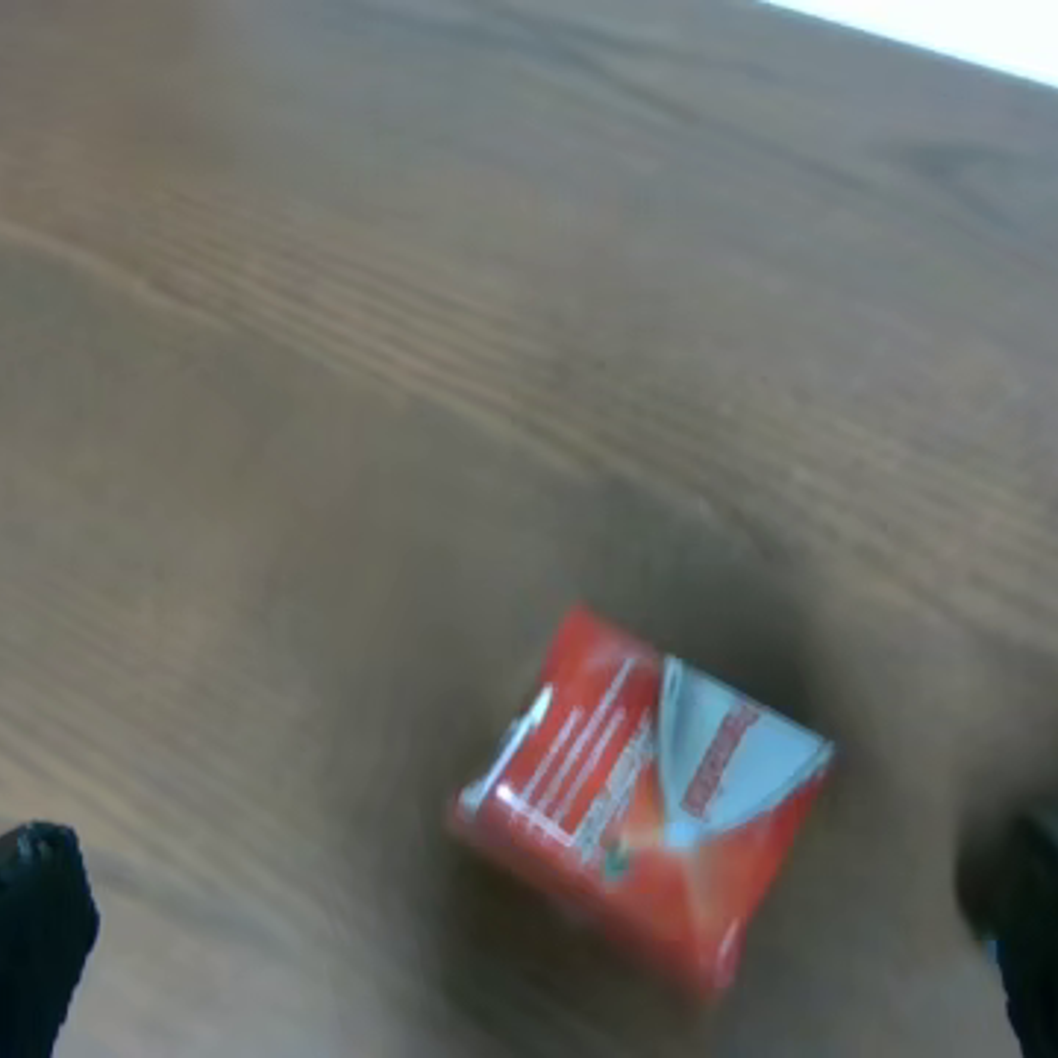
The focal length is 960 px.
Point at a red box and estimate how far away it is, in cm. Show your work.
Position in the image: (645, 792)
Edge pixels: (522, 719), (775, 874)
Span in the image = sqrt((775 - 522)**2 + (874 - 719)**2) = 297 px
Real span ~ 7.6 cm
Distance = focal length * real span / span in the image = 960 * 7.6 / 297 = 24.6 cm
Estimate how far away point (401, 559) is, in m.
0.322
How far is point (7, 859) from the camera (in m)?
0.082
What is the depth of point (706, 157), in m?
0.443
